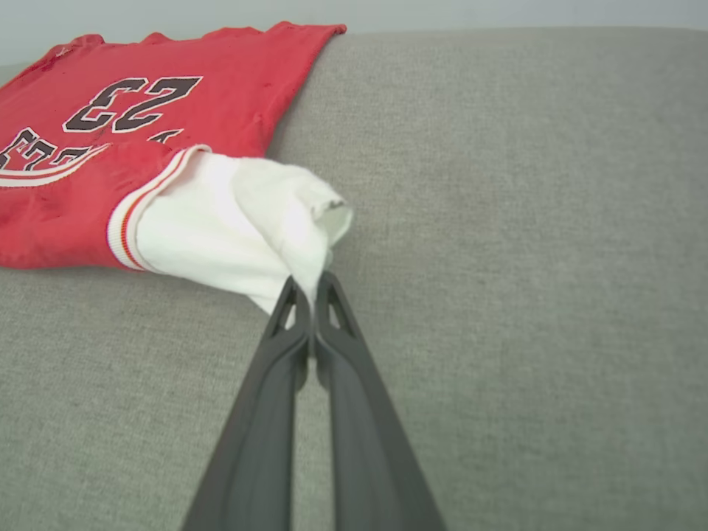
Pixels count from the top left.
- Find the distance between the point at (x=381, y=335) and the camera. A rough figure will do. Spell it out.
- One hundred sixty-eight millimetres.
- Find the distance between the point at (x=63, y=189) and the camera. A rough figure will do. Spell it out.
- One hundred eighty-eight millimetres.
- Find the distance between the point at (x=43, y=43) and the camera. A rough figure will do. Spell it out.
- Five hundred twenty-five millimetres.
